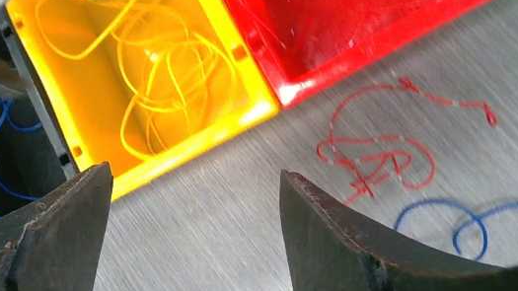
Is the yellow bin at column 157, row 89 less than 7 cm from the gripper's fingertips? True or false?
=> false
